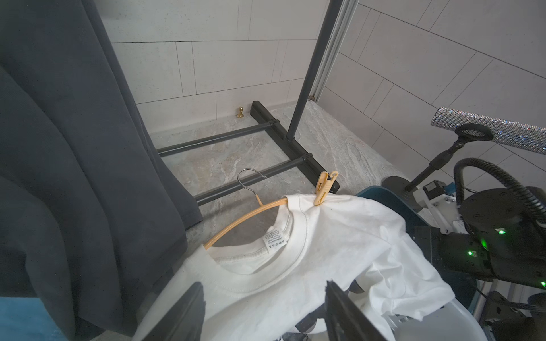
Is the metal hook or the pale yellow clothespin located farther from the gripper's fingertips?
The metal hook.
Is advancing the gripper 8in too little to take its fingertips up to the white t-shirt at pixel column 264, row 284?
No.
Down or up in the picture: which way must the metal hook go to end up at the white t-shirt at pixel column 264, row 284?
Down.
